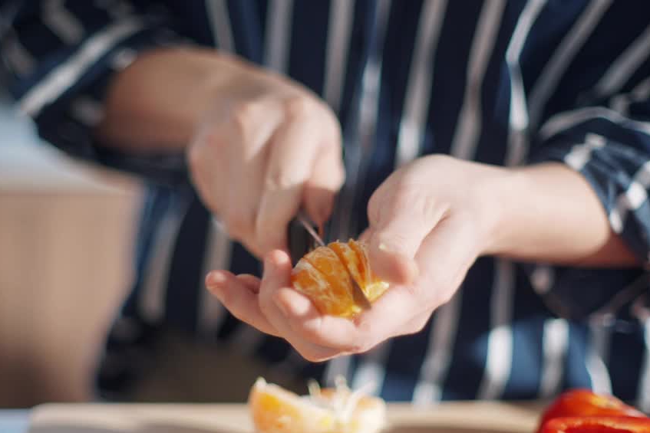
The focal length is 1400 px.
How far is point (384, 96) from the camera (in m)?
0.968
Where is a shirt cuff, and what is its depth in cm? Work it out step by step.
Location: (633, 231)
Edge pixels: (602, 145), (612, 322)
Span in pixels = sqrt((612 - 602)^2 + (322 - 145)^2) = 177 px
Real span ≈ 11.4 cm
Distance from the camera = focal length * real span / span in pixels = 1400 * 11.4 / 177 = 90.2 cm
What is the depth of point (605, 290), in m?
0.905
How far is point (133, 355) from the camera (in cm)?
108.0
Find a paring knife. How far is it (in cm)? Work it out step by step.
Location: (310, 243)
Edge pixels: (289, 221), (370, 307)
Span in pixels = sqrt((370 - 289)^2 + (307 - 221)^2) = 118 px
Real span ≈ 6.7 cm
Distance from the camera = focal length * real span / span in pixels = 1400 * 6.7 / 118 = 79.5 cm
